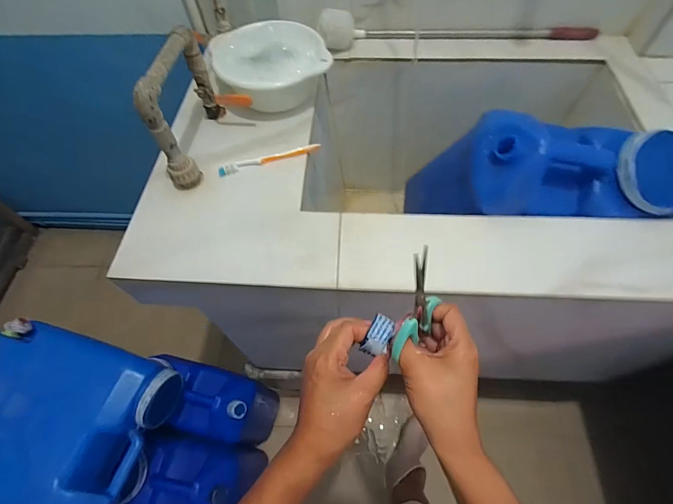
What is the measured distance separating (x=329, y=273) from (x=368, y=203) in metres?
0.65

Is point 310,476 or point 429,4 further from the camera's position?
point 429,4

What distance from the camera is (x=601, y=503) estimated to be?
1105 mm

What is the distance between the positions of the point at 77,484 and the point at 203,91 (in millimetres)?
761

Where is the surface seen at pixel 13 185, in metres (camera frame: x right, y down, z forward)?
(-1.355, -0.279, 1.478)

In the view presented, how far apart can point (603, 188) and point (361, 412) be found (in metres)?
0.49

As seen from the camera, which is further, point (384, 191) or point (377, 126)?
point (384, 191)

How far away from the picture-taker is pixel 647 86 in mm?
661

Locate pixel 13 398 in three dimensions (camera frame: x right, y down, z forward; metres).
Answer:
(-0.632, 0.288, 0.692)

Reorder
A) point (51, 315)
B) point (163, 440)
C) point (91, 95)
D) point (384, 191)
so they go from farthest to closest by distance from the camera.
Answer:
point (51, 315)
point (91, 95)
point (384, 191)
point (163, 440)

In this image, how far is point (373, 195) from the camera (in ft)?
3.62

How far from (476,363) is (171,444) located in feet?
2.82

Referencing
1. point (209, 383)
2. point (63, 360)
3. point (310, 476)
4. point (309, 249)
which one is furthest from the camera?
point (209, 383)

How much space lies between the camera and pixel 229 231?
565mm

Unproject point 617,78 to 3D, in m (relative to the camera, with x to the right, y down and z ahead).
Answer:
(0.541, -0.334, 0.668)

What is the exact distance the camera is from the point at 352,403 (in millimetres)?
291

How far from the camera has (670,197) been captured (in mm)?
492

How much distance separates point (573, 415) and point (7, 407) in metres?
1.58

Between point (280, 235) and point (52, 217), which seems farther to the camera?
point (52, 217)

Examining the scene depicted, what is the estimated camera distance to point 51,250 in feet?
5.21

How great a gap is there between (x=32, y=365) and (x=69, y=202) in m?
1.24

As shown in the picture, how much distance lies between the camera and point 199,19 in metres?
0.80

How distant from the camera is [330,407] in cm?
28.7
